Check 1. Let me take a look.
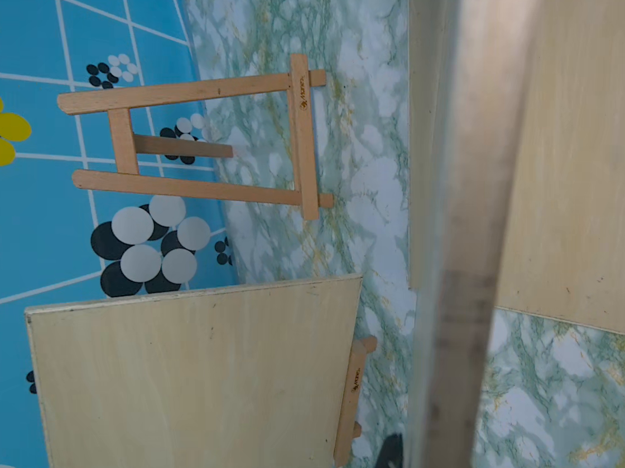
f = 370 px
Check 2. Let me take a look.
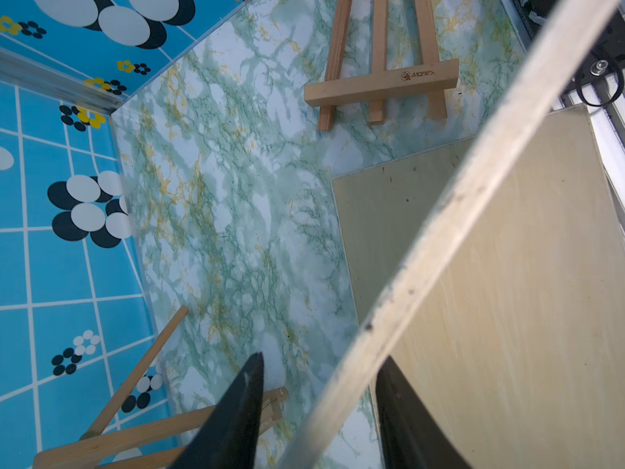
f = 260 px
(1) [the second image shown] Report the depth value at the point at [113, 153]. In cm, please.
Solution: about 58.7 cm
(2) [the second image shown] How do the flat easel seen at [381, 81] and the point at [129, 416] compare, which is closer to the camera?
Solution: the flat easel seen at [381, 81]
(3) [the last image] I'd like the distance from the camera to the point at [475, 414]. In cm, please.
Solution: about 32.0 cm
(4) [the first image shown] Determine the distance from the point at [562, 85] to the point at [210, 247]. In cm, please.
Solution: about 64.2 cm
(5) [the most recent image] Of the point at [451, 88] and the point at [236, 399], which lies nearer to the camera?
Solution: the point at [236, 399]
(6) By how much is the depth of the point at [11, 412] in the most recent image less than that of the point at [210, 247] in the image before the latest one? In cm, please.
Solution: 39.8 cm
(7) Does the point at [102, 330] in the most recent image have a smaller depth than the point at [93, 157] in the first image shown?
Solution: yes
